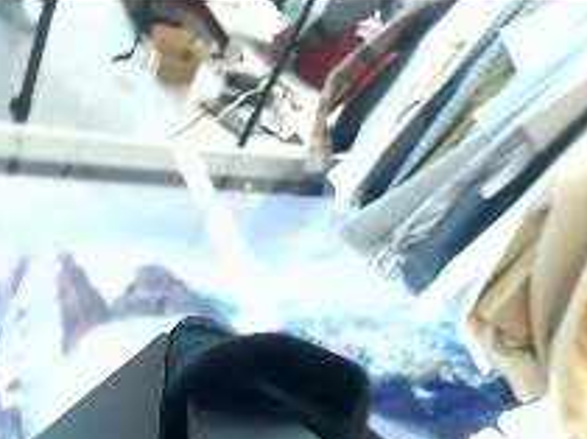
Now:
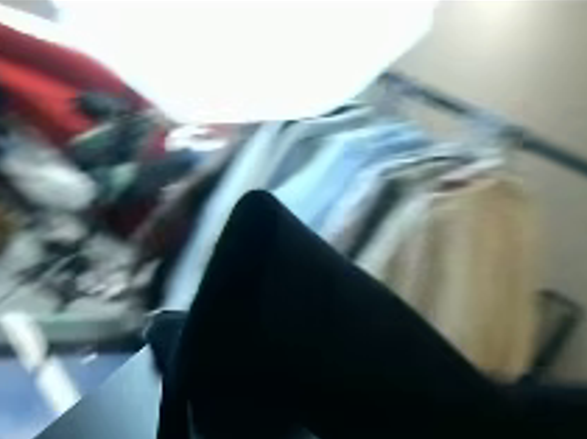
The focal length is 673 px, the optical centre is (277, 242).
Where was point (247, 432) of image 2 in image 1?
on the gripper
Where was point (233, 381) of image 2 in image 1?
on the gripper
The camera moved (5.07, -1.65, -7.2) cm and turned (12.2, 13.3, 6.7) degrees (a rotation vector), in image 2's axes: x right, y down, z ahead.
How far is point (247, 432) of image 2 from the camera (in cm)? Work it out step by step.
In image 1: it moves with the camera, so can't triangulate
Depth: about 10.8 cm
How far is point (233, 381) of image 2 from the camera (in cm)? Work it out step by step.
In image 1: it moves with the camera, so can't triangulate
Depth: about 12.9 cm
